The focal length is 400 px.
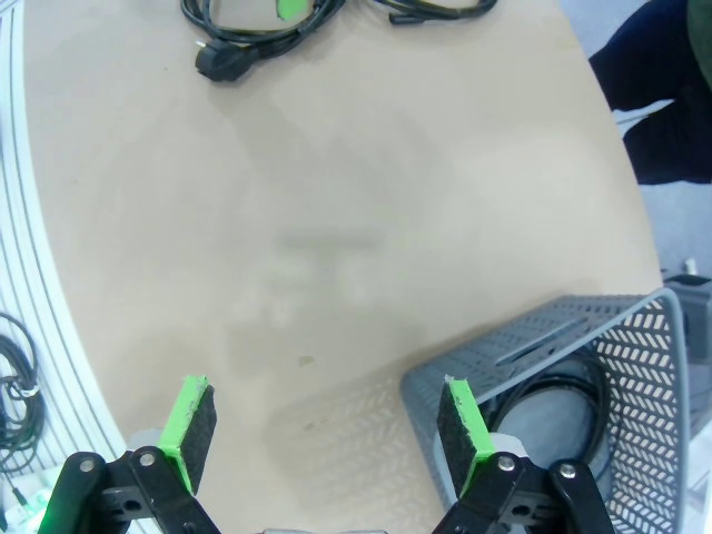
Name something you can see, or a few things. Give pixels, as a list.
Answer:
- cord (563,384)

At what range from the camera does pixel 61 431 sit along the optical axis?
301mm

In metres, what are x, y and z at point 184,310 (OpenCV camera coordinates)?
(-0.144, 0.028, 0.317)

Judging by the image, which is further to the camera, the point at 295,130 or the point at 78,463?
the point at 295,130

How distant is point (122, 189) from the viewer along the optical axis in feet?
1.006

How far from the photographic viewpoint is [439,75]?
1.121 feet

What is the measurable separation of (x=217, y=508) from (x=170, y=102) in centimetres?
37.4

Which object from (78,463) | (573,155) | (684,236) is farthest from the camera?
(684,236)

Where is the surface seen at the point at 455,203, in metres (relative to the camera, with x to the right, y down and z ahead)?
(0.088, -0.065, 0.346)

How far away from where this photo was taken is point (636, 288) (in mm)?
378

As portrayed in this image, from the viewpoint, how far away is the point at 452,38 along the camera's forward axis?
34.3 cm

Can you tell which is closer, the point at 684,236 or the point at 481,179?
the point at 481,179

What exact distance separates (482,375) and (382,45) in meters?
0.298

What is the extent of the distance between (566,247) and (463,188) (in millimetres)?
124

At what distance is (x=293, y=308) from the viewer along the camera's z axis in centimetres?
32.9

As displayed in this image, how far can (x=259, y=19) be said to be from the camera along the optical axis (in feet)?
1.043

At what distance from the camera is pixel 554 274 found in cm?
36.2

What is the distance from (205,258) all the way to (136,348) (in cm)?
10.2
